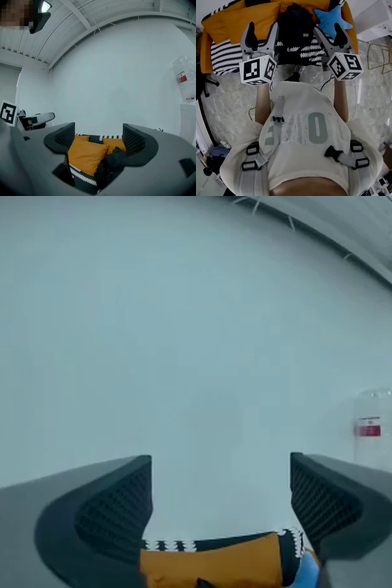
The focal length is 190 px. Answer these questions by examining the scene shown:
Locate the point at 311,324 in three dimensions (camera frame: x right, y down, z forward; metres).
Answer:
(0.674, -0.390, 0.960)

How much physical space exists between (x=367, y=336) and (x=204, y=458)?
4.799 ft

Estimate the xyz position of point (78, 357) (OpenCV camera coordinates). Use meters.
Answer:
(-0.452, -0.120, 0.686)

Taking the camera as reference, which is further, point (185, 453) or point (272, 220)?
point (272, 220)

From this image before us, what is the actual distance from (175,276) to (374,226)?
195.2 centimetres

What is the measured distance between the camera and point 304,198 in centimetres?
93.4

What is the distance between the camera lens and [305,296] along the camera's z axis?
0.998m

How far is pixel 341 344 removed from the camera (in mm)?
992

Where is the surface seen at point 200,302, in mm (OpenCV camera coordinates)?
(17, -415, 834)

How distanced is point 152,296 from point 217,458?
2.417 feet

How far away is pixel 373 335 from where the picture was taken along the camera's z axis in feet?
3.641

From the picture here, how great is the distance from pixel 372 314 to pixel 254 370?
1422 mm

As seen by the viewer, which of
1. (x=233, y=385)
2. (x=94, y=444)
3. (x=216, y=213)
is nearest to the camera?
(x=94, y=444)

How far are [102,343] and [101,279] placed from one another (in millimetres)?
320

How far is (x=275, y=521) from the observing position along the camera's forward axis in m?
0.728

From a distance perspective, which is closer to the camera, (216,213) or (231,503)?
(231,503)

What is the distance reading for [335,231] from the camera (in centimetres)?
99.2

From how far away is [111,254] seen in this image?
778 millimetres

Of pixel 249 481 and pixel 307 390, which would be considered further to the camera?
pixel 307 390

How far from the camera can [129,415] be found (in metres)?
0.695

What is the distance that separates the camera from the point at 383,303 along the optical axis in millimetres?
1283

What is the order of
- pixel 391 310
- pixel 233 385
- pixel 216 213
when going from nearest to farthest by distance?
pixel 233 385
pixel 216 213
pixel 391 310

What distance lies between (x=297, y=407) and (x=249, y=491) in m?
0.443
